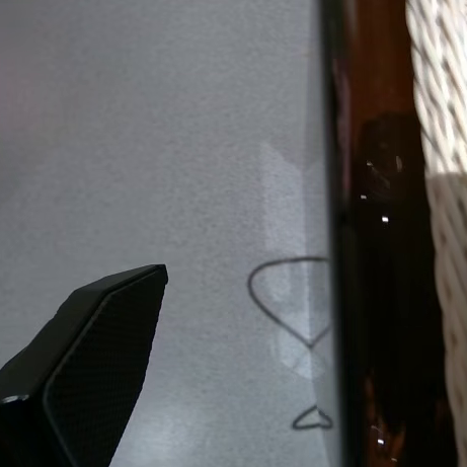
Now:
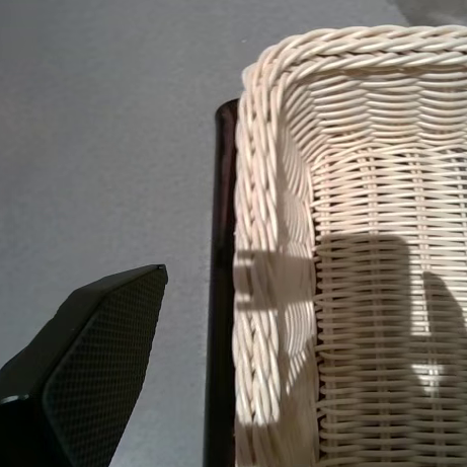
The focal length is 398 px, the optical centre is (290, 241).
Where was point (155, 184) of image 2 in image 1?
[210, 114]
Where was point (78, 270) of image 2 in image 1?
[138, 206]
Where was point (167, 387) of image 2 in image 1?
[235, 318]
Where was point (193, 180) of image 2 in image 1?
[250, 107]
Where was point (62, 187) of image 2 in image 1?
[115, 125]
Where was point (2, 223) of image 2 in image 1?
[59, 164]
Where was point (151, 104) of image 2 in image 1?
[200, 32]
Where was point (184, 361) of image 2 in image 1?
[251, 291]
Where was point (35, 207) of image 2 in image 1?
[90, 146]
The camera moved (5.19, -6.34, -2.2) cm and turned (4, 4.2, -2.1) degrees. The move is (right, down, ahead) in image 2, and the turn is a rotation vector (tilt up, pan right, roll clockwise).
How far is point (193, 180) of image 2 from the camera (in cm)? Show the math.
In image 1: (250, 107)
Lens distortion: small
With the camera's turn undone = (250, 107) rotated by (-4, -4.2, 2.1) degrees = (226, 134)
Disparity in y = 134 − 180 = -46 px
Pixels from centre = 134 − 241 = -107 px
Depth = (focal length × move down − pixels from centre × move ahead) ÷ disparity = (398 × (-6.34) − (-107) × (-2.2)) ÷ (-46) = (-2523.32 − 235.4) ÷ (-46) = -2758.72 ÷ (-46) = 60.0 cm
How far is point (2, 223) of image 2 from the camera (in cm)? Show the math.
In image 1: (59, 164)
Lens distortion: too large to triangulate
Estimated depth ≈ 61.5 cm
